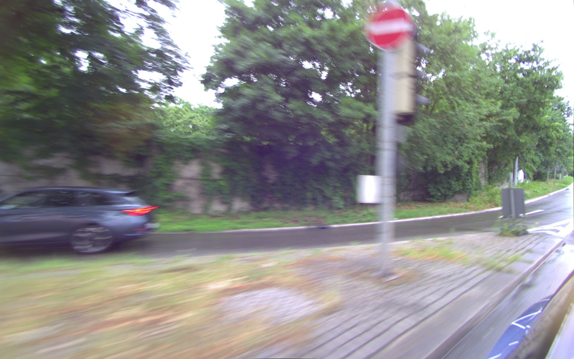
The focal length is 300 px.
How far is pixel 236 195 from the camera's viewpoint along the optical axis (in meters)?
12.4

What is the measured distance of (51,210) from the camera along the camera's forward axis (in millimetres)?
6284

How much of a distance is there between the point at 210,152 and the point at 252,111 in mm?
2654

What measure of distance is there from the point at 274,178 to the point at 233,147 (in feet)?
7.93

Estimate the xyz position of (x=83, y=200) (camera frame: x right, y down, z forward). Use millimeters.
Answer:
(-4397, 522, 6533)

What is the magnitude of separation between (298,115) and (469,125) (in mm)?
10702

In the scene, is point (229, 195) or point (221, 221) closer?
point (221, 221)

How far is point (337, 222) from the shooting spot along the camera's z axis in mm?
11457

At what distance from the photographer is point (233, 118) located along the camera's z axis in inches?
425

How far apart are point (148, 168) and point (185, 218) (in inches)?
125

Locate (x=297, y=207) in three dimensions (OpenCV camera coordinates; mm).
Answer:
(616, 1329, 13248)

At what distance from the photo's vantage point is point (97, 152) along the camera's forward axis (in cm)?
1342

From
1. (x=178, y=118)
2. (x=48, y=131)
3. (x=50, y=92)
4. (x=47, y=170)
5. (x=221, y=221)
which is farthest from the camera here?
(x=178, y=118)

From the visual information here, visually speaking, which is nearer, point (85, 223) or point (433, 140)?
point (85, 223)

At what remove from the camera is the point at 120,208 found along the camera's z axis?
6.63 meters

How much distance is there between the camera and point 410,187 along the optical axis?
1923cm

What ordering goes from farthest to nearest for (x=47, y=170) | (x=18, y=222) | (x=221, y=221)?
(x=47, y=170), (x=221, y=221), (x=18, y=222)

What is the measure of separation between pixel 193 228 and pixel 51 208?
4091mm

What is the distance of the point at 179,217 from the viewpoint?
10918 millimetres

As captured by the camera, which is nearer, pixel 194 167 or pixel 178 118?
pixel 194 167

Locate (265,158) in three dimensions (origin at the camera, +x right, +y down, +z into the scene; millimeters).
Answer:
(-841, -778, 13776)

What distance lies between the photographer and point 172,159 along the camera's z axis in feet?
38.3

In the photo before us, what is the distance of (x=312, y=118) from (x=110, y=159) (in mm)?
9485
